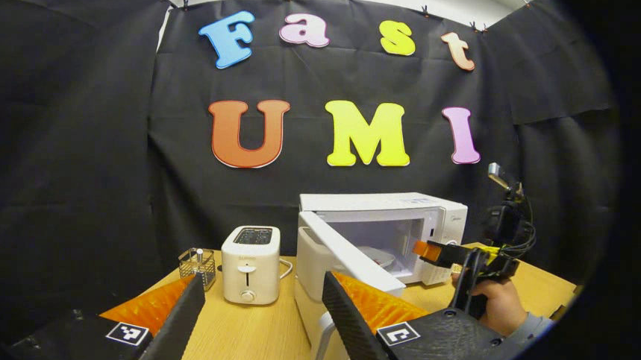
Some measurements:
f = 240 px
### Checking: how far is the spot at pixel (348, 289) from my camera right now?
The depth is 5.0 in.

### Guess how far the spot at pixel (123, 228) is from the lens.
Looks like 23.7 in.

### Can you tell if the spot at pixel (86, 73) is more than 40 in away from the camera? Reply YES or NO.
NO

